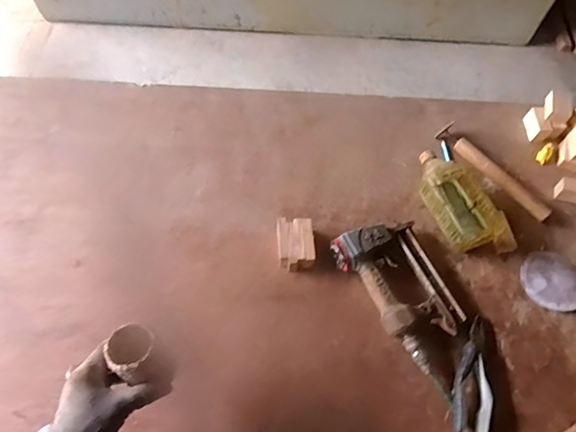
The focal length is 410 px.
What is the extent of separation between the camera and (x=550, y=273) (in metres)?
0.757

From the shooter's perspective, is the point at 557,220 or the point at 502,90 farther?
the point at 502,90

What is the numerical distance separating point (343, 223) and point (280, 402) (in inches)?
13.48

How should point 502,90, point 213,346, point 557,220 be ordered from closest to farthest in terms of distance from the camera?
point 213,346, point 557,220, point 502,90

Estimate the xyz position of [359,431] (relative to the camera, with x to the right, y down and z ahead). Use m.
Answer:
(0.106, 0.323, 0.617)

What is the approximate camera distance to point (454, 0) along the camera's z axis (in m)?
1.832

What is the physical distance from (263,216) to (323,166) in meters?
0.170

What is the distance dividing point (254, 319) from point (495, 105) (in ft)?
2.310

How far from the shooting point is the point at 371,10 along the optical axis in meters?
1.911

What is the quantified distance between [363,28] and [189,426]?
187.9cm

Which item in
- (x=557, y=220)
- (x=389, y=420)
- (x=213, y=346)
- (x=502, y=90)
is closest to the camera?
(x=389, y=420)

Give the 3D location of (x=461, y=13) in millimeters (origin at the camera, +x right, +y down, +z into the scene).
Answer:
(784, -917, 1865)

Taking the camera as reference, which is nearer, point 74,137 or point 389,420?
point 389,420

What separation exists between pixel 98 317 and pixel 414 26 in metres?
1.869

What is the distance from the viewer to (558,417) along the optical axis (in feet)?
2.146

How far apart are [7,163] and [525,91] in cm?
204.0

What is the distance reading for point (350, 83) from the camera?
6.437ft

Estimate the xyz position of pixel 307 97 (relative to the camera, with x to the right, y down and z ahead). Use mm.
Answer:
(44, -268, 932)

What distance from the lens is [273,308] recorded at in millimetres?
735

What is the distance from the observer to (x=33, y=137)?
0.880 m

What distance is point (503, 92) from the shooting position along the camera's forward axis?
75.13 inches

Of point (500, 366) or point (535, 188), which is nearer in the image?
point (500, 366)

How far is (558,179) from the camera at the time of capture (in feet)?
2.793
